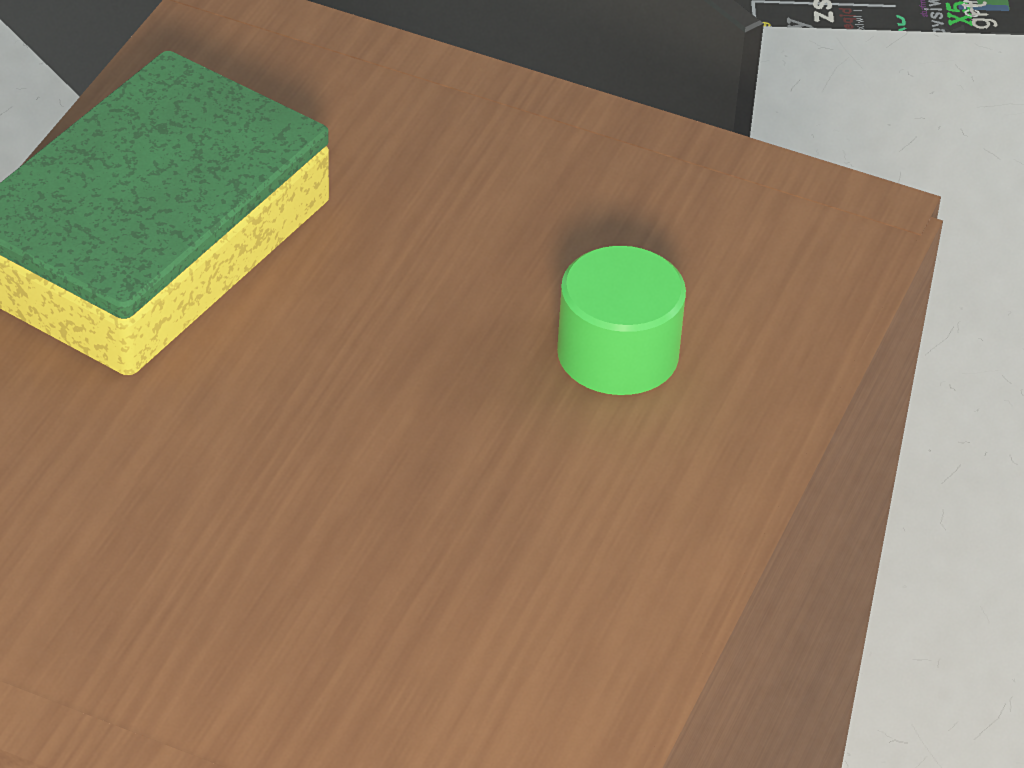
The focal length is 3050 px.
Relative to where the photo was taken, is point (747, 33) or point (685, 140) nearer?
point (685, 140)

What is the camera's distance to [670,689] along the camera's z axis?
719 mm

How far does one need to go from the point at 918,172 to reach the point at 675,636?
908 mm

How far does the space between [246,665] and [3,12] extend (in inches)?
30.85

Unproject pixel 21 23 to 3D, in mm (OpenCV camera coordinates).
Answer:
(-230, -169, 1431)

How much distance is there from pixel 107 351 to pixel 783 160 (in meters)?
0.201

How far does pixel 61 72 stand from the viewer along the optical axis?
141.7 cm

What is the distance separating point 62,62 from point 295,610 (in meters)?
0.726

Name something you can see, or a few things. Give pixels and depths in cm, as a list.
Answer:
- sponge [154,209]: 79.0 cm

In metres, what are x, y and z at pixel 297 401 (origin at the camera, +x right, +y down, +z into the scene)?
(-0.055, 0.004, 0.781)

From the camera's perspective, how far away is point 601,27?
1.025 metres

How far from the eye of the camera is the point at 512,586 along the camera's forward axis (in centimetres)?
74.0

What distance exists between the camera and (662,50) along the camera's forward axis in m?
1.001

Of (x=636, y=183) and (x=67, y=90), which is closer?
(x=636, y=183)

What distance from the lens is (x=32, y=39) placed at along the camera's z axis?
1.429 m

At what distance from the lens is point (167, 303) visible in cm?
78.2

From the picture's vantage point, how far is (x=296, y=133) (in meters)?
0.814
